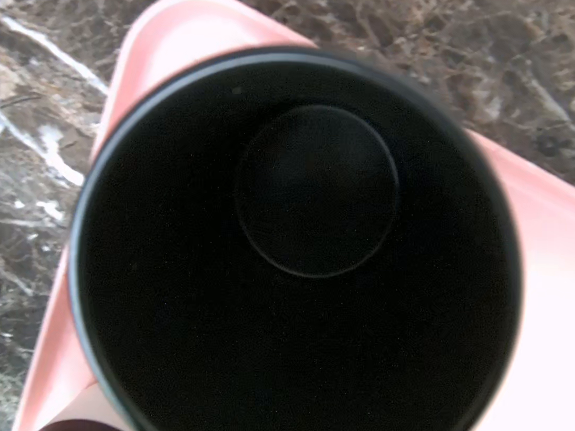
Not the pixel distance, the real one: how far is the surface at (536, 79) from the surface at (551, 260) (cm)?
7.1 cm
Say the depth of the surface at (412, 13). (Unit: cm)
13.6 cm
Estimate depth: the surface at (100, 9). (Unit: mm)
151 mm
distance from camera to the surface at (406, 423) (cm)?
6.7 cm
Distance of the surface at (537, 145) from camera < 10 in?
yes
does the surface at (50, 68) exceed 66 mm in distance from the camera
yes
